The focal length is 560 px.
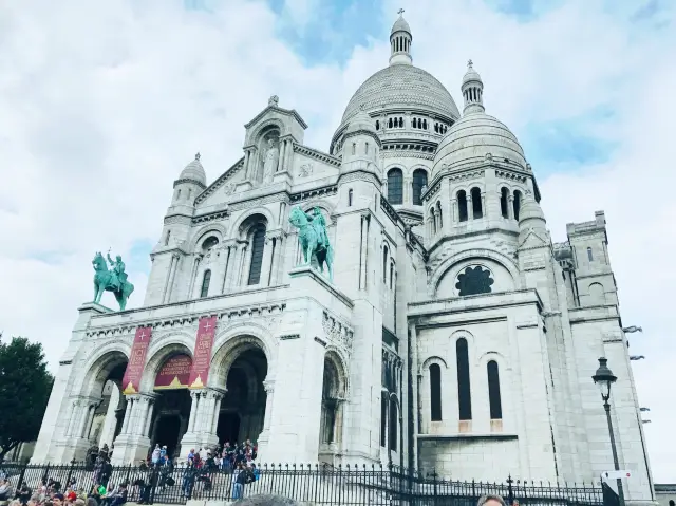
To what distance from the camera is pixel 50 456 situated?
2378cm

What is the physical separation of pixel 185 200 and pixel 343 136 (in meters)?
10.5

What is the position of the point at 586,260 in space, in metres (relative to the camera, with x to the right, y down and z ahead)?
(17.13, 0.51, 38.25)

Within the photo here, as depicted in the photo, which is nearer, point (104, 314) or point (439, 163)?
point (104, 314)

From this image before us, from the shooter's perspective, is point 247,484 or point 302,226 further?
point 302,226

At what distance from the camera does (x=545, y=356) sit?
2638 centimetres

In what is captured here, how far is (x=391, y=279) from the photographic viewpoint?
29781mm

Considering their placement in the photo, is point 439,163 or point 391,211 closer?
point 391,211

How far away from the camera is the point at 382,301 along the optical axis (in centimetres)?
2791

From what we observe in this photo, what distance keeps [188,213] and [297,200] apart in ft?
23.8

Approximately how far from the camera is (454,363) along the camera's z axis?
2797 centimetres

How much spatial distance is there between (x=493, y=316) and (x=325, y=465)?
12249mm

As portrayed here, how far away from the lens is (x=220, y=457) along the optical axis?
69.1 feet

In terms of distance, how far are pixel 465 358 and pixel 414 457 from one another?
5454 millimetres

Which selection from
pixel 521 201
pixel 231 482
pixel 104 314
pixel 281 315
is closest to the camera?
pixel 231 482

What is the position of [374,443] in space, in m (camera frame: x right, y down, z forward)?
(1.53, 7.98, 23.31)

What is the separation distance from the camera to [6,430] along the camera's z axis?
121 feet

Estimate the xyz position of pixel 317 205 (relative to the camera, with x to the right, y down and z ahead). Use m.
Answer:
(-1.09, -2.51, 29.33)

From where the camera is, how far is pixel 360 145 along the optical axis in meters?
29.2

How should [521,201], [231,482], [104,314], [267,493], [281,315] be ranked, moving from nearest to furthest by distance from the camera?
[267,493] < [231,482] < [281,315] < [104,314] < [521,201]

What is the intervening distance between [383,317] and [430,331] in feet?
9.72

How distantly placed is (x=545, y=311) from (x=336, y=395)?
12358mm

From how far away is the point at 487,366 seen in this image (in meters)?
27.2
